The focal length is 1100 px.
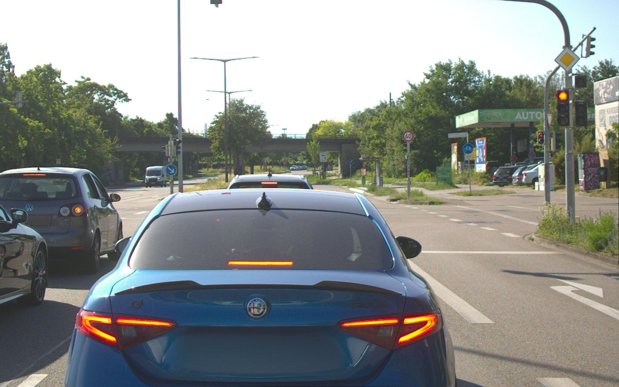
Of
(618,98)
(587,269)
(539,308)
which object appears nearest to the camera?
(539,308)

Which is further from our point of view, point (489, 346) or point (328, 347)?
point (489, 346)

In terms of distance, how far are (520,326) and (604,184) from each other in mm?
46244

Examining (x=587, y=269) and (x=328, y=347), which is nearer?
(x=328, y=347)

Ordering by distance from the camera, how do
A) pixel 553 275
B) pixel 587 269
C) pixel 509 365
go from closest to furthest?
1. pixel 509 365
2. pixel 553 275
3. pixel 587 269

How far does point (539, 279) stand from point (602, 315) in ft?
13.5

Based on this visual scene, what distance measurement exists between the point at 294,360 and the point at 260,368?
144 mm

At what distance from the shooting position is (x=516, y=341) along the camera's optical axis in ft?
33.3

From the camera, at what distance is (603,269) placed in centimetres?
1794

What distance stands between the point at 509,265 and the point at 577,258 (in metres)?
2.02

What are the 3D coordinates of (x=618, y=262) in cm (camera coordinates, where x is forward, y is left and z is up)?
(1850, -521, -122)

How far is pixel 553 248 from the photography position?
2236cm

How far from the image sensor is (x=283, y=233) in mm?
4995

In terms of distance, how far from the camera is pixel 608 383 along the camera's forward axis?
8.16 metres

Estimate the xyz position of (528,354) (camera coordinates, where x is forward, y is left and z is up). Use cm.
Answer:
(941, -189, -139)

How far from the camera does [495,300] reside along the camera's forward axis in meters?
13.4

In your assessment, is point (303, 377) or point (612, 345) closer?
point (303, 377)

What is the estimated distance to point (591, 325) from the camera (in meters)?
11.3

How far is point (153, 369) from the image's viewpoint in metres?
4.58

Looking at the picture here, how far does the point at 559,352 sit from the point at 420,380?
527cm

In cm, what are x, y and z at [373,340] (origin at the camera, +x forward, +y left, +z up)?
(463, -28, -63)

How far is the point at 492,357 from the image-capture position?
9.20 metres

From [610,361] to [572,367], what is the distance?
0.48m
